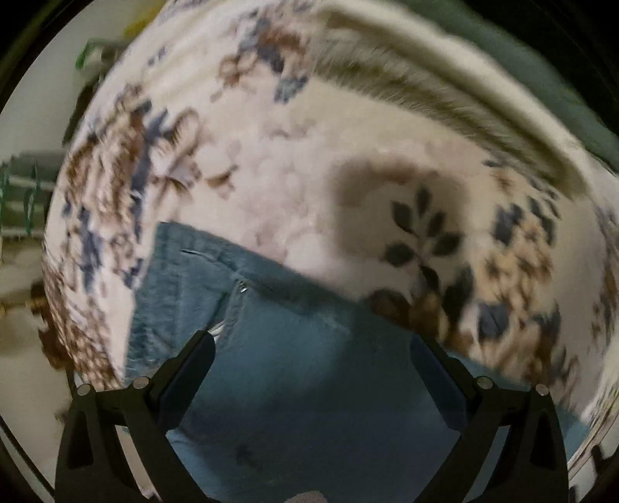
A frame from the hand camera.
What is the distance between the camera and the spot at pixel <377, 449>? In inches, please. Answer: 6.9 in.
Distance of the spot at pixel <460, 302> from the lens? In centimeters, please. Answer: 16.3 cm.
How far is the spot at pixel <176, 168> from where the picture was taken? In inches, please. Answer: 8.1 in.
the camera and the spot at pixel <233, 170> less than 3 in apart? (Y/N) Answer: N.
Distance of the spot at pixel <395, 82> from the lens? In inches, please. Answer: 5.6 in.
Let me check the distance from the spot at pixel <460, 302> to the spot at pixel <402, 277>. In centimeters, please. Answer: 5.6 cm.
